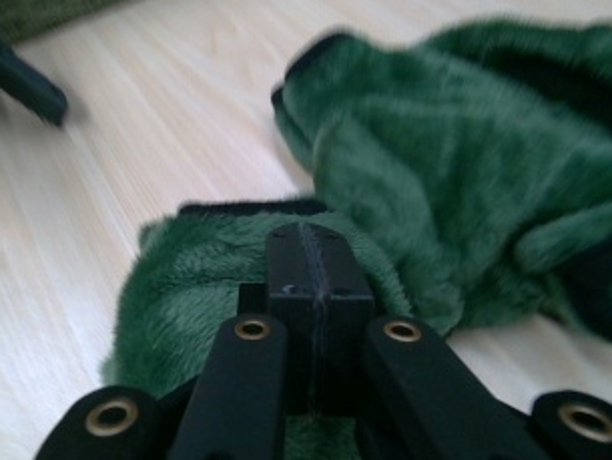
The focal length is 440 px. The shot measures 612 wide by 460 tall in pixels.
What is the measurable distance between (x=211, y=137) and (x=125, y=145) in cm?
4.5

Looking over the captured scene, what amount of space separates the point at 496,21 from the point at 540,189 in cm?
11.4

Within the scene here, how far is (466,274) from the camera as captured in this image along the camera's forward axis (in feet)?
0.468

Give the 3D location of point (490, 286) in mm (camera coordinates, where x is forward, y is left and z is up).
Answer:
(148, -59, -18)

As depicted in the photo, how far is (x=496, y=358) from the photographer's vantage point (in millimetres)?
159

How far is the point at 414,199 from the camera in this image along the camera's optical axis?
145mm

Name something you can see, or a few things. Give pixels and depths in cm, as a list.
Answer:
- cloth (456, 157): 14.6 cm

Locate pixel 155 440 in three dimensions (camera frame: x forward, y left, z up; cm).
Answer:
(5.3, 1.9, -2.6)

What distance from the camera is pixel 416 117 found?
15.5cm

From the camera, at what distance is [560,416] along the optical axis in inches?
2.27

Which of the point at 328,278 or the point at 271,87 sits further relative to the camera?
the point at 271,87

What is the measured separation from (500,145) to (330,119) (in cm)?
6.0

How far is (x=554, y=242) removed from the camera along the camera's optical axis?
0.133 metres

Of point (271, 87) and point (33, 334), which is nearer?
point (33, 334)

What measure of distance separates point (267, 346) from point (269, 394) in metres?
0.011

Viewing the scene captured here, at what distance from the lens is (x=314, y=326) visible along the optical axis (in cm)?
7.7

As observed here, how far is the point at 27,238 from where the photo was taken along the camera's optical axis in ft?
0.603

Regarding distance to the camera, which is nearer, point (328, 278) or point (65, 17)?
point (328, 278)
